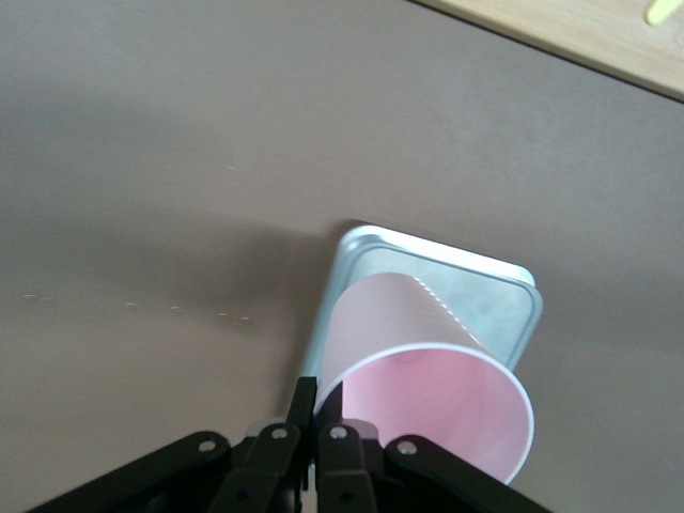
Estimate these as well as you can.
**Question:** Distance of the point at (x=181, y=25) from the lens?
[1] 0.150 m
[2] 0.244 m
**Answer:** [2]

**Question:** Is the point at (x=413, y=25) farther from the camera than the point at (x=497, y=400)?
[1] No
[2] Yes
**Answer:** [2]

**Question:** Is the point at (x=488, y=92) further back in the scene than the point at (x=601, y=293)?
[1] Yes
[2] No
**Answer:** [2]

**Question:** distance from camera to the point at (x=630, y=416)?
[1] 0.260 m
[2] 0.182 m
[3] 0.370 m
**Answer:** [3]

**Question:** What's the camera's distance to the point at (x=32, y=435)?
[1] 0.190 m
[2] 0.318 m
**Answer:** [2]

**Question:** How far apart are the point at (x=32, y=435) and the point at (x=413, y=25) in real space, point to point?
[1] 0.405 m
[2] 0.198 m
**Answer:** [1]

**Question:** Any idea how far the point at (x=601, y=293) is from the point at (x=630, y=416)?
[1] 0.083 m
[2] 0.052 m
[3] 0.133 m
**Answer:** [3]

